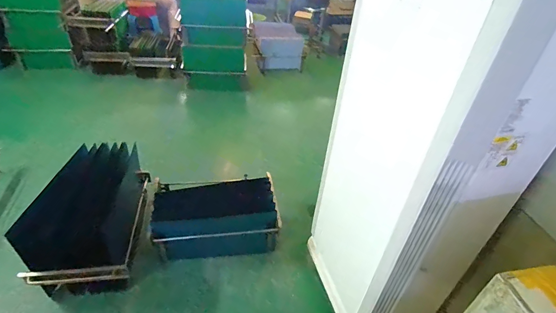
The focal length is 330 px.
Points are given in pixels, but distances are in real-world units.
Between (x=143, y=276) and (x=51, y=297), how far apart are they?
1.362 ft

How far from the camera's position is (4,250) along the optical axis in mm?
1787

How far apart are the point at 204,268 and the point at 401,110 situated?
4.346ft

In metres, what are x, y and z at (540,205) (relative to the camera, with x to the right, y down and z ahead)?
(0.968, 0.179, 1.224)

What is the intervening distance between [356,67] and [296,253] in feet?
4.94

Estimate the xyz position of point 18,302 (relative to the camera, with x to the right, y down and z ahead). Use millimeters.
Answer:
(-1232, 693, 1592)

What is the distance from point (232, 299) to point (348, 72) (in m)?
1.24

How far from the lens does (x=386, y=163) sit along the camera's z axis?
1162mm

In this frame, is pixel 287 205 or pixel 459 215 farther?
pixel 287 205

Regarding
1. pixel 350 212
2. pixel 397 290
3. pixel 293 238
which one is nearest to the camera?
pixel 397 290

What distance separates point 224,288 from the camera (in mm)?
1734

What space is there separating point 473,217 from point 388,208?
26.6 centimetres

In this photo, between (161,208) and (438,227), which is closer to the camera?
(438,227)

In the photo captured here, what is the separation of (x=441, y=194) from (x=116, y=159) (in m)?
1.49

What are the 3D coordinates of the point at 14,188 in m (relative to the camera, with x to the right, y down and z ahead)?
(-1.646, 0.203, 2.098)

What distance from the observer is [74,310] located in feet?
5.27

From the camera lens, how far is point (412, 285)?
1.24 m

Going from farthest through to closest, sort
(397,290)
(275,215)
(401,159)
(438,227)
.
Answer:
1. (275,215)
2. (397,290)
3. (401,159)
4. (438,227)

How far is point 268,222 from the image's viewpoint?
1.80 metres

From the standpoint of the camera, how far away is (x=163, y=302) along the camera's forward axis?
66.14 inches

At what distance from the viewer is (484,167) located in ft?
2.83

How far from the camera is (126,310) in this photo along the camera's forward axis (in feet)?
5.38

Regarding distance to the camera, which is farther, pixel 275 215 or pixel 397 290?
pixel 275 215
